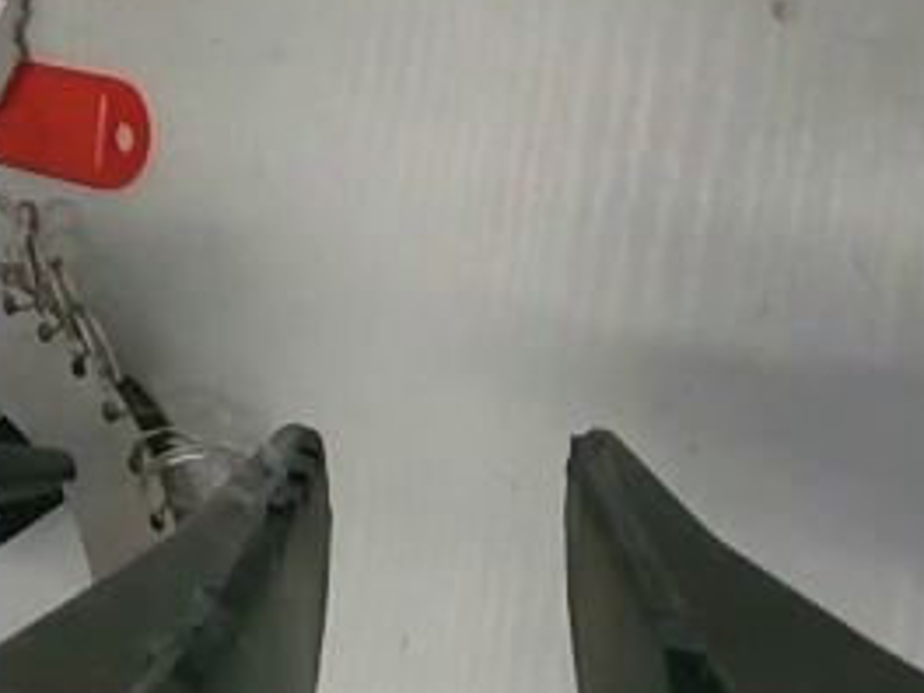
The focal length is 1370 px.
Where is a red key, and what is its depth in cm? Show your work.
Pixel: (61, 124)
Endpoints: (56, 175), (82, 70)
Size in pixels = √((82 - 56)² + (175 - 70)²) = 108 px
Real size ≈ 2.2 cm
Distance from the camera = focal length × real size / size in pixels = 1370 × 2.2 / 108 = 27.9 cm
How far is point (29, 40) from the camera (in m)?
0.28
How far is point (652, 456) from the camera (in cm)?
21.2
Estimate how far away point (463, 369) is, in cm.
22.9
